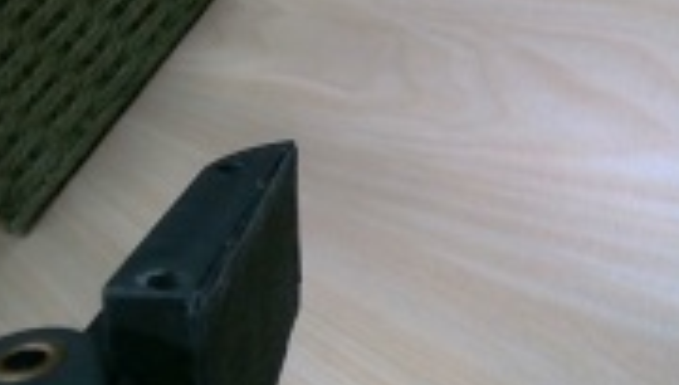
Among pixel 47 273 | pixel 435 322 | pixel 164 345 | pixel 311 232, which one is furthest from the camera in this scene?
pixel 47 273

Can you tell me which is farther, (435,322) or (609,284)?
(435,322)

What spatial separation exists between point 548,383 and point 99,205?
24.1cm

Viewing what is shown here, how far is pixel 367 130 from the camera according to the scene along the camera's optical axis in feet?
0.928

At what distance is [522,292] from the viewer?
207 millimetres

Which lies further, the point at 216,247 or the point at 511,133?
the point at 511,133

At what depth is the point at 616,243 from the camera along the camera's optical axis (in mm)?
196

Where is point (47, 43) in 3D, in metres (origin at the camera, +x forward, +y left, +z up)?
(0.380, 0.129, 0.067)

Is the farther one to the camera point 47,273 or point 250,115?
point 47,273

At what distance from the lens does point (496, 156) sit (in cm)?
23.8

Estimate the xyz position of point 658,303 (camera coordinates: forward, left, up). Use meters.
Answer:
(0.181, -0.073, -0.026)

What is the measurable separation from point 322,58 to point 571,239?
151mm

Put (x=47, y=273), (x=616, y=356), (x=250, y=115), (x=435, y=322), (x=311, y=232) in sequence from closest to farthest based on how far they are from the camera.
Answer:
(x=616, y=356), (x=435, y=322), (x=311, y=232), (x=250, y=115), (x=47, y=273)

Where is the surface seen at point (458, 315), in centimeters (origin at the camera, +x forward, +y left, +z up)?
(21.7, -3.2, -3.2)

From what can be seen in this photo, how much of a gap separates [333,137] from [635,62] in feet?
0.368

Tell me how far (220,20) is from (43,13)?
0.077 m

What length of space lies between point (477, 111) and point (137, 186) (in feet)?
0.554

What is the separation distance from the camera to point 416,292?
0.754ft

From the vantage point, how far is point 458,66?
0.887ft

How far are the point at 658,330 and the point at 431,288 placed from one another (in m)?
0.067

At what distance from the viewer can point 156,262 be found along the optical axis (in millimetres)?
77

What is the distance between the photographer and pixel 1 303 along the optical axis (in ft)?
1.246

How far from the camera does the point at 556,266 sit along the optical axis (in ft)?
0.672
